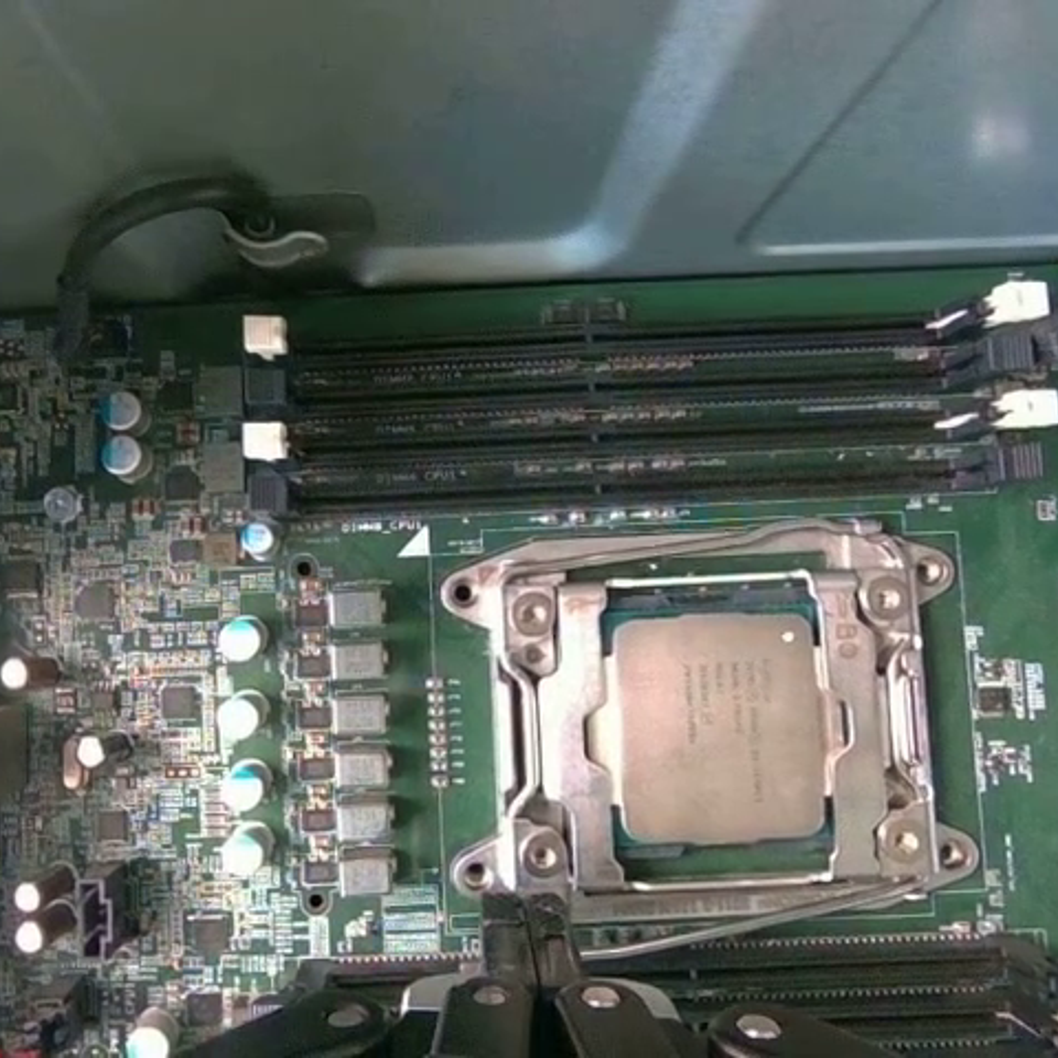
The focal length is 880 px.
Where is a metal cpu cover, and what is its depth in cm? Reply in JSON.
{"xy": [713, 717], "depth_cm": 16.6}
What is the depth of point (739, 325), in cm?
17.8
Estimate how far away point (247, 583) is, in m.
0.18
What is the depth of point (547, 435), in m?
0.18
